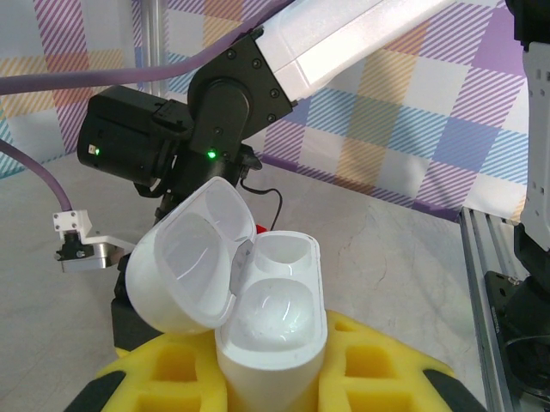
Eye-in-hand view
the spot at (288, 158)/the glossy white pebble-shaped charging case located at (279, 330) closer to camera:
glossy white pebble-shaped charging case located at (279, 330)
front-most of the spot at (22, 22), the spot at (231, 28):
spot at (22, 22)
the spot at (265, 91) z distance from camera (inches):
9
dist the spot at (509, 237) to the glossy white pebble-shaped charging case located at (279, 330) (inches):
27
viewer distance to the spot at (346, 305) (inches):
16
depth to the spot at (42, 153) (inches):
24
